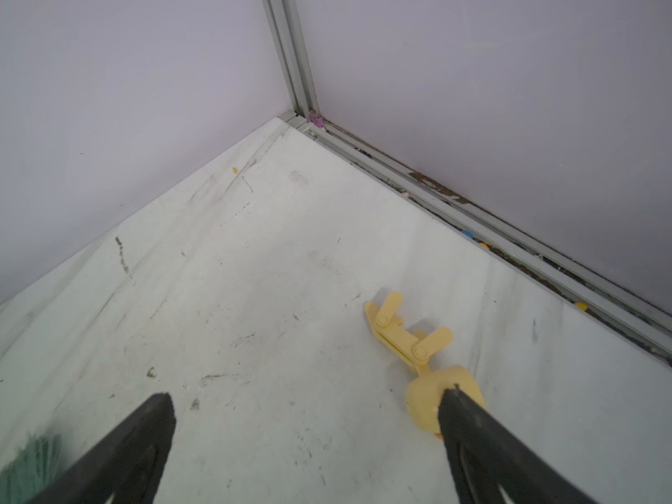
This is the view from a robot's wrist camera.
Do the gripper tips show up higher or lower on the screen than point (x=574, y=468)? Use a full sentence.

The gripper tips are higher in the picture.

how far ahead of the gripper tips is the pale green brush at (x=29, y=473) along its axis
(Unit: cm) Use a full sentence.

The forward offset of the pale green brush at (x=29, y=473) from the gripper's fingertips along the approach axis is 5.7 centimeters.

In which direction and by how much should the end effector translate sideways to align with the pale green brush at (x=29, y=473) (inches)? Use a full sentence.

Centering the tool tip on the pale green brush at (x=29, y=473) calls for a sideways translation of 8.0 inches to the left.

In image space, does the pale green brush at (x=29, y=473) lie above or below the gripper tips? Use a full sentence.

The pale green brush at (x=29, y=473) appears below the gripper tips in the picture.

